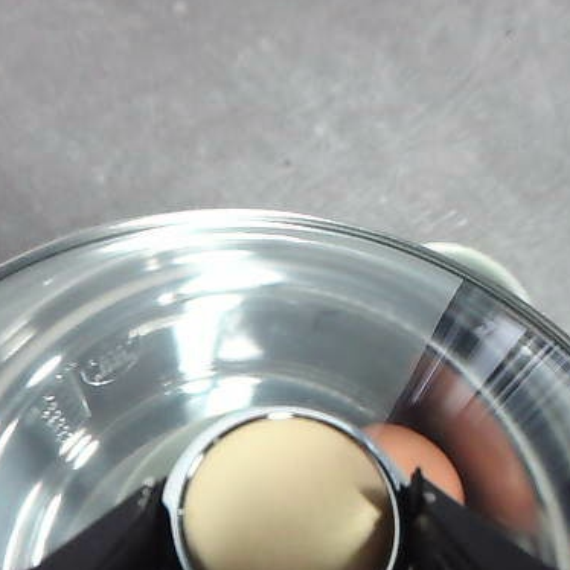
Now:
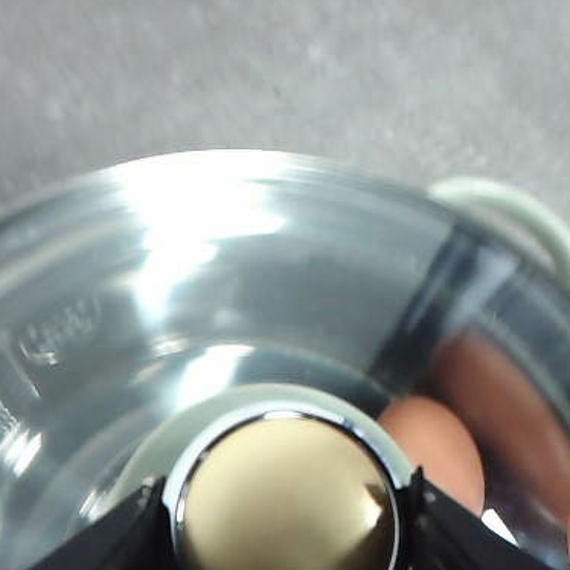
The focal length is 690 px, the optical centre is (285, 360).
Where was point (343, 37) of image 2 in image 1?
[345, 116]
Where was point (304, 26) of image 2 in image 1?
[311, 107]
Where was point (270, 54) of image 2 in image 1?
[282, 130]
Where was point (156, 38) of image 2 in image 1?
[185, 117]
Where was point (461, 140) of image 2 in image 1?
[445, 204]
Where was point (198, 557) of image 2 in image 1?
moved
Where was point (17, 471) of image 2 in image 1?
[75, 469]
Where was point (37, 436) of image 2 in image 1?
[92, 441]
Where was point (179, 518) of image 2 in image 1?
moved
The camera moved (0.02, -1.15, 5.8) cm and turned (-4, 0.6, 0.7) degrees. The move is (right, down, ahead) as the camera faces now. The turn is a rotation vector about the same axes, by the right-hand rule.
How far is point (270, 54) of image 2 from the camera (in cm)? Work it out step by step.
In image 1: (282, 130)
Lens distortion: small
Without the rotation = (282, 130) rotated by (4, -0.6, -0.7) degrees = (271, 75)
Shift in y = 75 - 54 = 21 px
Pixels from centre = 75 - 360 = -285 px
Depth = (focal length * move down - pixels from centre * move ahead) / shift = (690 * (-1.15) - (-285) * 5.8) / 21 = (-793.5 - (-1653)) / 21 = 859.5 / 21 = 40.9 cm
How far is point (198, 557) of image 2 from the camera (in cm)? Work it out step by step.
In image 1: it moved, so can't triangulate
Depth: about 11.1 cm
